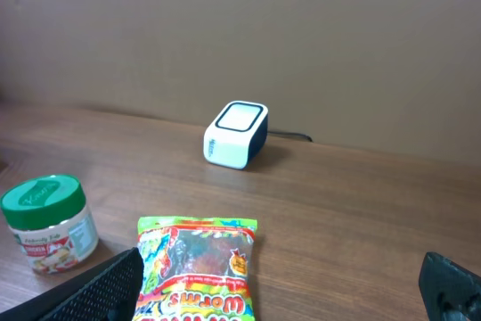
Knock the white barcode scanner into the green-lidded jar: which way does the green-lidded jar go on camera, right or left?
left
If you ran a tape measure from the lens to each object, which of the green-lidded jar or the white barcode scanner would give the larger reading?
the white barcode scanner
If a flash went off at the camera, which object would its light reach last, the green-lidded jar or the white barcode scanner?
the white barcode scanner
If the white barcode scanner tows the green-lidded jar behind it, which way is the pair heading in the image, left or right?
right
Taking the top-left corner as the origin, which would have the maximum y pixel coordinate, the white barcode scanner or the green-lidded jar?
the green-lidded jar
